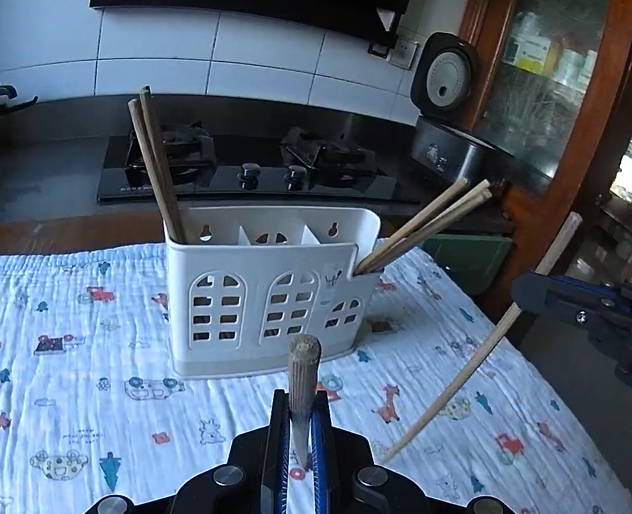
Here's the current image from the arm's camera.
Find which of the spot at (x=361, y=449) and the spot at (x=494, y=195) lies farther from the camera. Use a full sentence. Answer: Between the spot at (x=494, y=195) and the spot at (x=361, y=449), the one that lies farther from the camera is the spot at (x=494, y=195).
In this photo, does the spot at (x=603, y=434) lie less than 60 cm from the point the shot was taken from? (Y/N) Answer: N
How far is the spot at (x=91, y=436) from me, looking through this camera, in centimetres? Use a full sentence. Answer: The camera's distance to the spot at (x=91, y=436) comes out to 24 cm.
